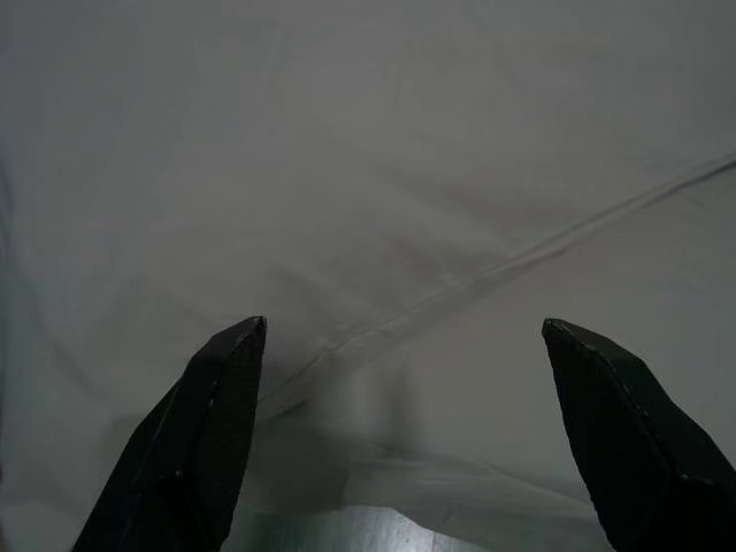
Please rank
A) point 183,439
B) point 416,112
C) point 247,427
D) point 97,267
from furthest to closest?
1. point 416,112
2. point 97,267
3. point 247,427
4. point 183,439

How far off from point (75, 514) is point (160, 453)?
19.0 cm

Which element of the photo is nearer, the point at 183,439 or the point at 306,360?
the point at 183,439

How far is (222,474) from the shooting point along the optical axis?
0.080 m

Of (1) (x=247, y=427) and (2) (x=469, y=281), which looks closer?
(1) (x=247, y=427)

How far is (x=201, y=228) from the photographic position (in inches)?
8.88

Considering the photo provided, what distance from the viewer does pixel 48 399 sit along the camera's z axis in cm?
20.5

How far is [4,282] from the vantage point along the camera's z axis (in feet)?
0.712

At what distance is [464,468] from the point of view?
29.8 centimetres

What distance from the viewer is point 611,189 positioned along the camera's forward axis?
0.303m

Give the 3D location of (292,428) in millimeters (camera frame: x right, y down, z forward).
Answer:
(-48, 99, 294)

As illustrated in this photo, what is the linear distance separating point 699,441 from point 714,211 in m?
0.421

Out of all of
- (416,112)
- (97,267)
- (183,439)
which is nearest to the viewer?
(183,439)

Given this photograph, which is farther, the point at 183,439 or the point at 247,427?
the point at 247,427

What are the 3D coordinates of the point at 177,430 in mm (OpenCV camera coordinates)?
(-29, 25, 72)

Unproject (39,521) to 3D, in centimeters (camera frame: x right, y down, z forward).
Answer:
(-14.3, 10.9, 20.3)

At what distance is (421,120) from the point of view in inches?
10.49

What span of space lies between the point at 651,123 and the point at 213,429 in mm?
345

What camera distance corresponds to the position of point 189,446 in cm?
6.9

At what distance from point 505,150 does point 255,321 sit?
0.216 m

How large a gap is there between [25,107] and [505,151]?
0.857 feet

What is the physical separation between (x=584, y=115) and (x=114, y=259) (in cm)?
28.6

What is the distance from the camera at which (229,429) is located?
0.274 feet
